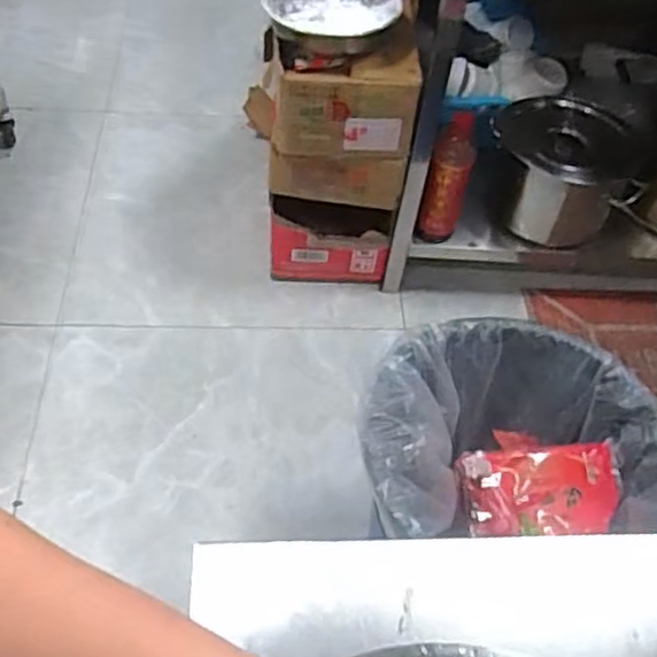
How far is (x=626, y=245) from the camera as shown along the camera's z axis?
1824 millimetres

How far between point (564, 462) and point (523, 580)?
61.4 cm

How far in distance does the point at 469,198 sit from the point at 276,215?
629 mm

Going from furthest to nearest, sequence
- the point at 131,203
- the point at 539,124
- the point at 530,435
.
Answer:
the point at 131,203, the point at 539,124, the point at 530,435

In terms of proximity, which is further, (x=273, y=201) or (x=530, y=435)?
(x=273, y=201)

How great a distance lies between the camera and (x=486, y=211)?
2.030 metres

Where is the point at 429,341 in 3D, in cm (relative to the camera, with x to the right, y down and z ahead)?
(15.4, 2.0, 114.2)

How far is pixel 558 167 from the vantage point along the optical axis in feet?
5.208

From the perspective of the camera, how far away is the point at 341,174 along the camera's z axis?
151.5cm

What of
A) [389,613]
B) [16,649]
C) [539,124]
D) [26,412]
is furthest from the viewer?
[539,124]

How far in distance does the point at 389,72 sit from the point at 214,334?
2.258 feet

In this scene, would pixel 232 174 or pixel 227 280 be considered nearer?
pixel 227 280

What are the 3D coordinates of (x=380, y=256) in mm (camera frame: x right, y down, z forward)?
(122, -168, 1732)

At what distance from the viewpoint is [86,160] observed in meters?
2.000

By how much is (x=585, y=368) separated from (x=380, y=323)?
0.643 meters

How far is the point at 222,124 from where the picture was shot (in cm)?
208.9

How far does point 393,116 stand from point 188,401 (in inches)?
28.24

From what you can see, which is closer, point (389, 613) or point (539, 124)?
point (389, 613)

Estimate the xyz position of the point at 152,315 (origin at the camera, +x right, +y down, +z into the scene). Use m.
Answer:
(-0.405, -0.030, 1.696)

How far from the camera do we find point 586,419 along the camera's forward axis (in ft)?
3.808

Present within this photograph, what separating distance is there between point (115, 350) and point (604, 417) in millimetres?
1026

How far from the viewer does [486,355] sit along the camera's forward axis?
1172mm

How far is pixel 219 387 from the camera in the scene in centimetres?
160.5
